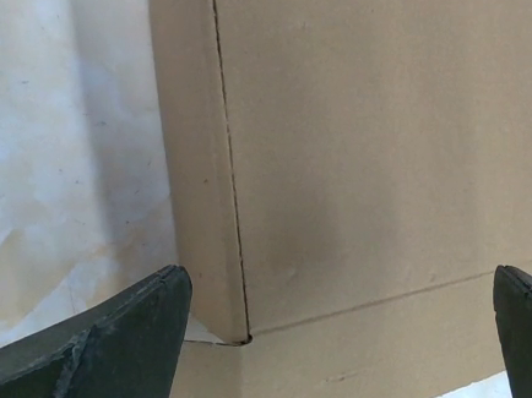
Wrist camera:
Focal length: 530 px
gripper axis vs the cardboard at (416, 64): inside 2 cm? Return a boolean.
false
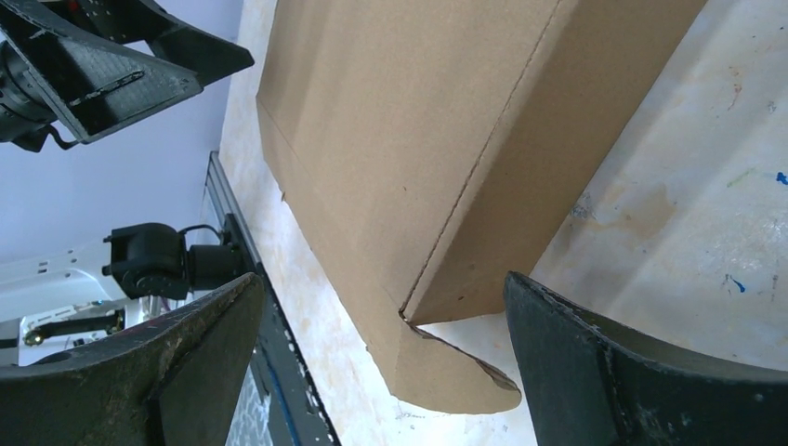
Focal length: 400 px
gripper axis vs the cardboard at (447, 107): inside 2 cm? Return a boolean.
false
